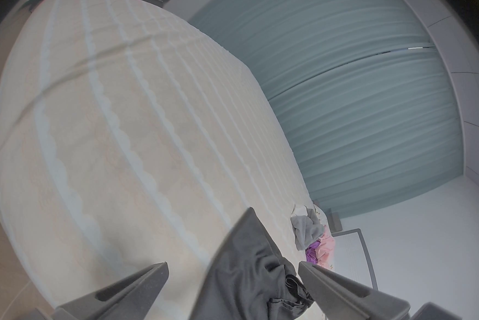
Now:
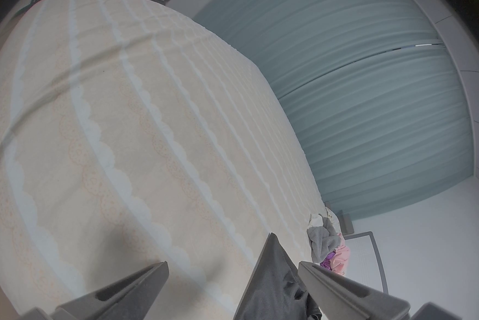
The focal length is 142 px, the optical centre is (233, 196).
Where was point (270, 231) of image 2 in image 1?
[249, 205]
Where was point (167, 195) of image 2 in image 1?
[156, 155]
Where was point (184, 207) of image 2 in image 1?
[169, 166]
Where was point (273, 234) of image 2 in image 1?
[251, 208]
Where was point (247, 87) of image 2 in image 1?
[235, 85]
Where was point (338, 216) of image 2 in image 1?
[326, 214]
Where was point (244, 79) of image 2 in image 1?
[234, 77]
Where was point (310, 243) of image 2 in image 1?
[294, 230]
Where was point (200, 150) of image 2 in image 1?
[186, 127]
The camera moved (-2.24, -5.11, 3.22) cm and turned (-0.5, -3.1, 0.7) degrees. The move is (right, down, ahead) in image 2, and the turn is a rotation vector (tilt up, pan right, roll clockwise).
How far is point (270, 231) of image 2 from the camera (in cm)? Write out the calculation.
Same point in image 1: (249, 205)
Lens distortion: small
Without the rotation = (249, 205) rotated by (0.5, 3.1, -0.7) degrees = (257, 204)
Parallax in y = 204 - 231 = -27 px
Pixels from centre = 204 - 196 = 8 px
Depth = (focal length * move down - pixels from centre * move ahead) / parallax = (142 * (-5.11) - 8 * 3.22) / (-27) = (-725.62 - 25.76) / (-27) = -751.38 / (-27) = 27.8 cm
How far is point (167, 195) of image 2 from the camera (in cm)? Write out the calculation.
Same point in image 1: (156, 155)
Lens distortion: too large to triangulate
Estimated depth ~ 13.4 cm
